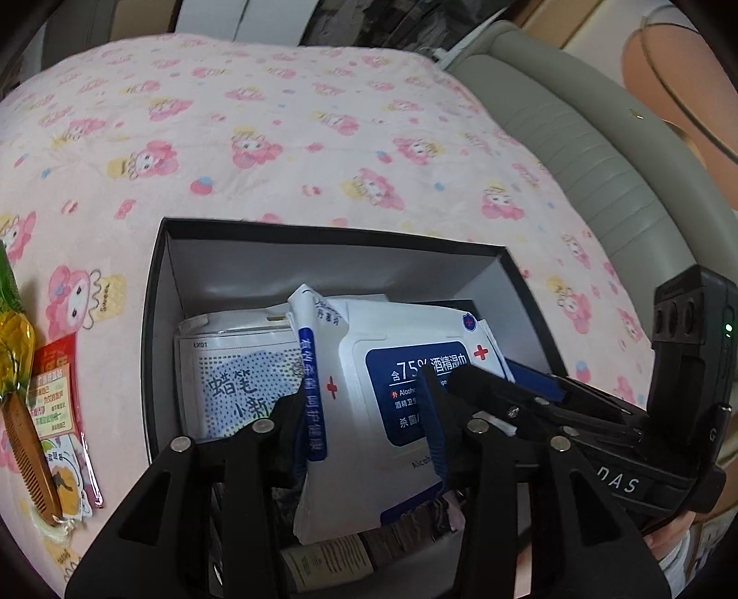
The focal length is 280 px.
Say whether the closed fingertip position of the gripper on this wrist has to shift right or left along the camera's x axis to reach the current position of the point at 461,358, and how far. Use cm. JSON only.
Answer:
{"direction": "right", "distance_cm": 5.5}

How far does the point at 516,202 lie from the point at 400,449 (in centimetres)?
50.2

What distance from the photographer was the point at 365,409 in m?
0.115

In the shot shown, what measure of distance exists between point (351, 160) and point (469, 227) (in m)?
0.208

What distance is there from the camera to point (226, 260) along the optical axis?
165 millimetres

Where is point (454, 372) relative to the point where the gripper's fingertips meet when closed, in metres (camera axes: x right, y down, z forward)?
(0.045, 0.002, 0.005)

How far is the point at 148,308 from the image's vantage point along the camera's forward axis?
4.07 inches

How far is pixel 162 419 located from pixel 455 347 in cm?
16.1

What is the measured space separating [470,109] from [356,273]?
839mm

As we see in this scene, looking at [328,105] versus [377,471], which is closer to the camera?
[377,471]

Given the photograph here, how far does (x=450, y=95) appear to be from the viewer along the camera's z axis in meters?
0.734

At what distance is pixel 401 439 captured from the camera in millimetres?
117

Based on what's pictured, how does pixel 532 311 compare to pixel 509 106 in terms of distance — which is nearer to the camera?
pixel 532 311

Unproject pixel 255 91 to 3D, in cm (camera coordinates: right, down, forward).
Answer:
(-22.6, -42.2, 42.4)

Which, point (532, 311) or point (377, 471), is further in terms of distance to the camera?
point (532, 311)

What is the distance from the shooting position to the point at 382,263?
223mm

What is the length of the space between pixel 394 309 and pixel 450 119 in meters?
0.633

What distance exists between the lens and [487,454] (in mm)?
63

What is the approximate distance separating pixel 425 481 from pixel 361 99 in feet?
2.362

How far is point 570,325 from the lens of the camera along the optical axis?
0.327 meters

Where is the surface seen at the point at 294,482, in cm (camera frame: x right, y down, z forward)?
(-2.0, 5.0, 6.4)

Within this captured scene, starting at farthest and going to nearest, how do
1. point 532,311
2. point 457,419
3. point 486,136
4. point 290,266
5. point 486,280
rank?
point 486,136
point 486,280
point 532,311
point 290,266
point 457,419

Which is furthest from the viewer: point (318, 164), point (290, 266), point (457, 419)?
point (318, 164)

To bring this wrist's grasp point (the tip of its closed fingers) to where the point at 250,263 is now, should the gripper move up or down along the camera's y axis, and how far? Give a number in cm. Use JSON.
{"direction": "up", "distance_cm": 5.9}

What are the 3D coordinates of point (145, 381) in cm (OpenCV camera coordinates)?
(-9.2, 3.4, 8.8)

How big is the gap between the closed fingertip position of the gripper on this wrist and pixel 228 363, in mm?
98

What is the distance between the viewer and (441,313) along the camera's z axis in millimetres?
171
